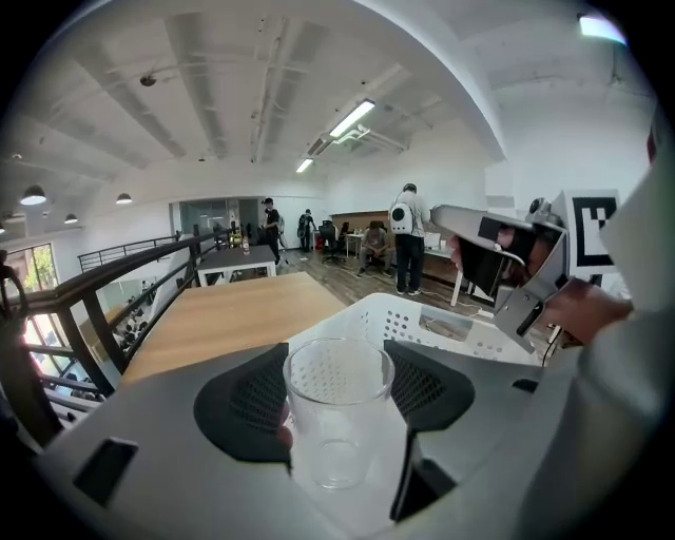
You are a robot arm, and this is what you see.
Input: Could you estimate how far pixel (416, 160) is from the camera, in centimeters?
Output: The camera is 279.3 centimeters from pixel (416, 160).
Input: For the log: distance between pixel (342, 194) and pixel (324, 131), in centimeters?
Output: Close to 238.8 centimeters.
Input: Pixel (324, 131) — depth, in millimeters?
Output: Looks like 3221 millimeters.
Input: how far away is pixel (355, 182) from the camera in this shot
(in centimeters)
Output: Roughly 467.4 centimeters.
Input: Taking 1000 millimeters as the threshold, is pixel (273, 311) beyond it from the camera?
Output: No
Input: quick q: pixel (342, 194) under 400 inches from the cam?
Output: Yes
